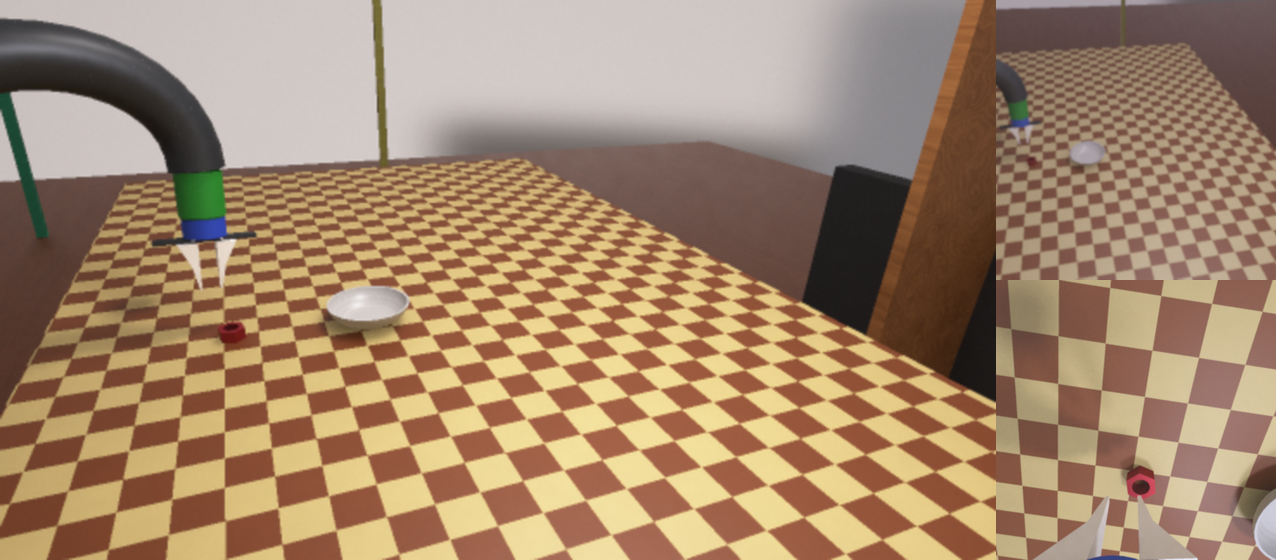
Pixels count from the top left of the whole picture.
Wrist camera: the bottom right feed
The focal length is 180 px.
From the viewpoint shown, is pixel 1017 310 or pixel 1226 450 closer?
pixel 1017 310

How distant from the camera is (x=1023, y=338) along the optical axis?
0.17 metres

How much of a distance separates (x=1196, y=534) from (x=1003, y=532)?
276 millimetres

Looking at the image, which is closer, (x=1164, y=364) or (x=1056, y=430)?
(x=1164, y=364)

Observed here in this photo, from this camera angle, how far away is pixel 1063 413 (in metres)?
0.20

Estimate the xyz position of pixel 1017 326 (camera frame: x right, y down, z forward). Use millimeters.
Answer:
(-114, -90, 170)

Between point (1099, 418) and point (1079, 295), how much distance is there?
0.12m

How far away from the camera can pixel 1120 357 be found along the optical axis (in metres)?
0.17

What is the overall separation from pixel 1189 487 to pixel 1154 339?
17.5cm

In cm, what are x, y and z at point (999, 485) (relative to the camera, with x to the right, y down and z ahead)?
(-17.7, 8.5, 22.9)

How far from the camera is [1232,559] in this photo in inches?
10.03

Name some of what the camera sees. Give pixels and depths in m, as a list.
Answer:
- nut (1138, 488): 0.214 m

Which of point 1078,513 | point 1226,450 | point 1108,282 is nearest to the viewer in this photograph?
point 1108,282

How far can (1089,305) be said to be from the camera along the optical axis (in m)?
0.16

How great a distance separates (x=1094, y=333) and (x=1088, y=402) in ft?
0.23

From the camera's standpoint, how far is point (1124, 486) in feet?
0.73

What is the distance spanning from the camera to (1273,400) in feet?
0.60

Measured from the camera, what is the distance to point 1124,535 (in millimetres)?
248
